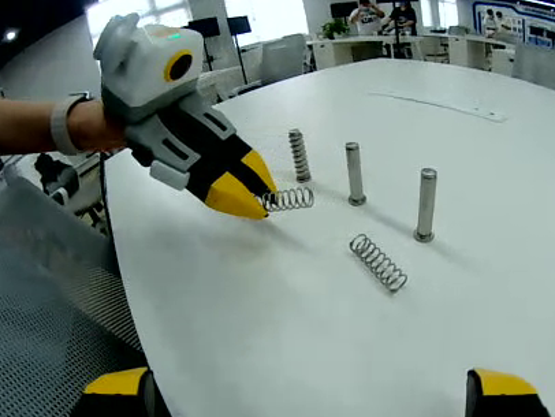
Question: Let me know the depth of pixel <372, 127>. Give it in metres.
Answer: 0.425 metres

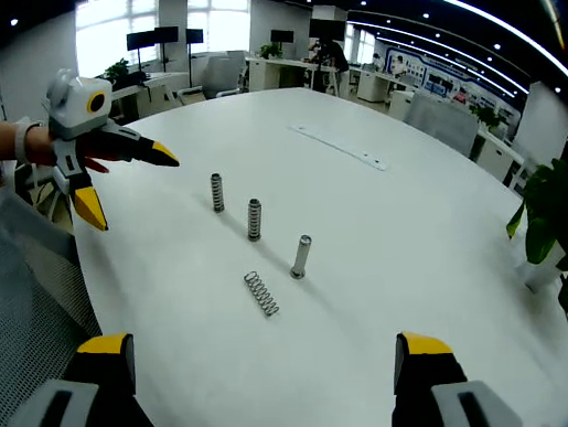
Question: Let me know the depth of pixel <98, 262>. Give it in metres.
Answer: 0.238 metres

